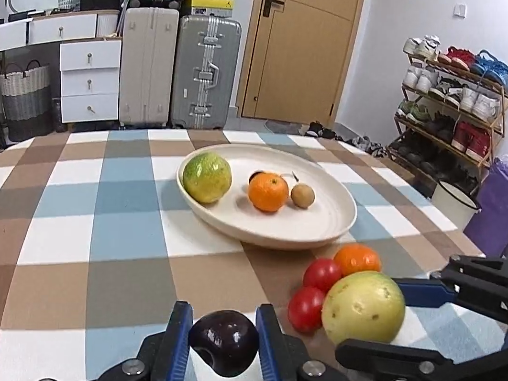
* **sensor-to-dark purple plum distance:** 10.5 cm
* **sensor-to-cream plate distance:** 31.0 cm
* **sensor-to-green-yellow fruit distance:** 26.7 cm
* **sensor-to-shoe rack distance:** 104.4 cm
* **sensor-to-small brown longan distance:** 31.2 cm
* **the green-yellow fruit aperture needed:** 4.9 cm
